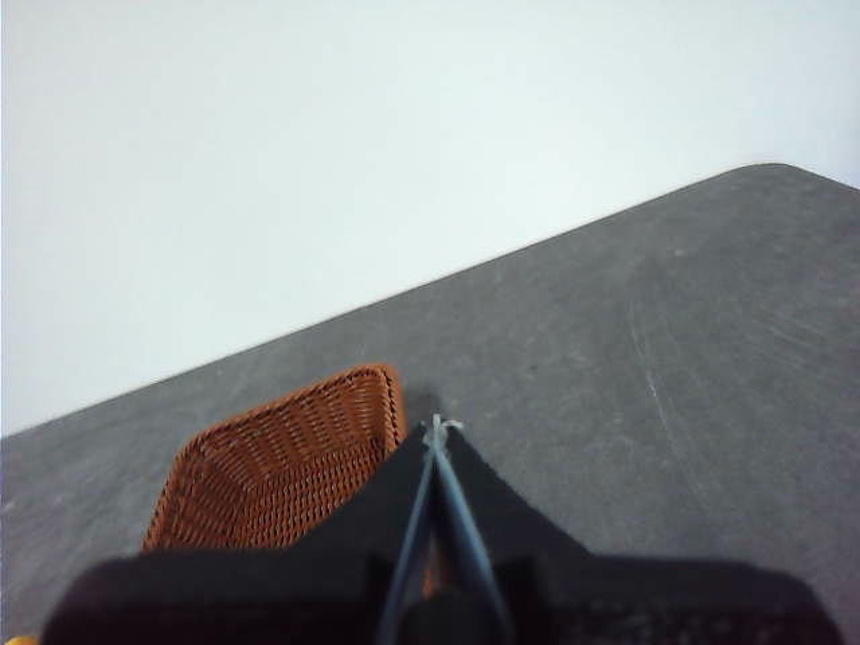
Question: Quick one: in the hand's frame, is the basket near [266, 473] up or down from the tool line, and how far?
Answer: Move 0.24m down.

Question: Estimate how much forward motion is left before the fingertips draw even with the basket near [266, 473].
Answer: I'd say 0.33m.

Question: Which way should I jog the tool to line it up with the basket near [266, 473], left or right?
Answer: It's left for the basket near [266, 473].

